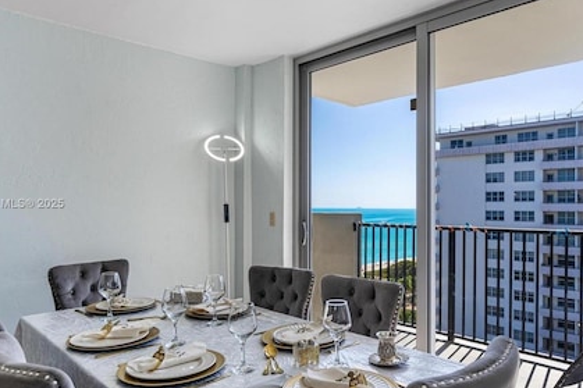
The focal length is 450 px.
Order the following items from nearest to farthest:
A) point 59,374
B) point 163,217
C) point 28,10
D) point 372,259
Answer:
1. point 59,374
2. point 28,10
3. point 163,217
4. point 372,259

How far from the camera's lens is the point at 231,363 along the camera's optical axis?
1.43 meters

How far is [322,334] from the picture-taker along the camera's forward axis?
163cm

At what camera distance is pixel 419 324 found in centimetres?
263

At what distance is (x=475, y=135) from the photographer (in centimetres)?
281

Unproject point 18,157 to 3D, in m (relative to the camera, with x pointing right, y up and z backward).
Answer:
(-1.62, 0.21, -2.84)

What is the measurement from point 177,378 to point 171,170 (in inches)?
94.2

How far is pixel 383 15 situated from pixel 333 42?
55 cm

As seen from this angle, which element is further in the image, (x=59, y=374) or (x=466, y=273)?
(x=466, y=273)

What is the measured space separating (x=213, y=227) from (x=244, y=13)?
1691 millimetres

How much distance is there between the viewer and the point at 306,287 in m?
2.38

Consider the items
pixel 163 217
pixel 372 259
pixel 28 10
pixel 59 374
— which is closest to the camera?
pixel 59 374

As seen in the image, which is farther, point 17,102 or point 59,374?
point 17,102

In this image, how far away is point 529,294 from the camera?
3.12 meters

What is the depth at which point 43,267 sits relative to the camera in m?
2.90

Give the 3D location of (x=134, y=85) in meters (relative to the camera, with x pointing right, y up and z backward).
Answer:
(-1.10, 0.77, -3.30)

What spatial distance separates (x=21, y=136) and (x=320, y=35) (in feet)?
6.50

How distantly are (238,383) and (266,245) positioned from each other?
239 centimetres

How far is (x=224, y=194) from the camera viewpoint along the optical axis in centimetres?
376

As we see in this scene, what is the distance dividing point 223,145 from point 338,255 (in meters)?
1.54

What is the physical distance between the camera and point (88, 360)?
149cm

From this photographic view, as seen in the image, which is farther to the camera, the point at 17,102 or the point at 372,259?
the point at 372,259

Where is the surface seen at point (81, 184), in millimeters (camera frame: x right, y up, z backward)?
(-1357, 60, -3058)
